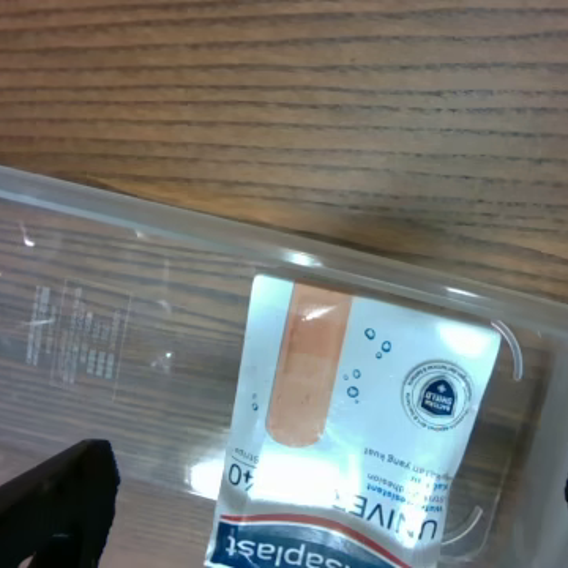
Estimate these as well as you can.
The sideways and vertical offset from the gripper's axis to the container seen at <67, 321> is 11.5 cm to the left and 3.4 cm down.
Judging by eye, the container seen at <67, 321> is 21.8 cm from the camera.
